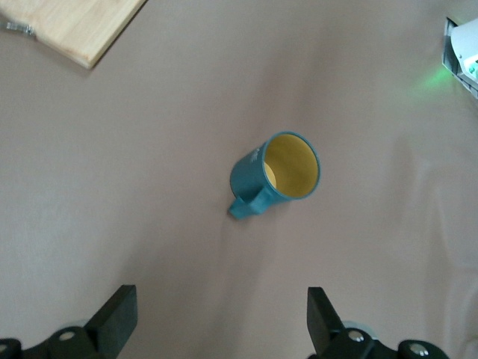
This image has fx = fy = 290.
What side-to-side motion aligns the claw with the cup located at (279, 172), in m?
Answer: Something like 0.06 m to the right.
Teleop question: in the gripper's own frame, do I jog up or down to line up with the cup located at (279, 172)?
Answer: Move up.
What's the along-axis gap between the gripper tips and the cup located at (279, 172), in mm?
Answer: 242 mm in the pointing direction.
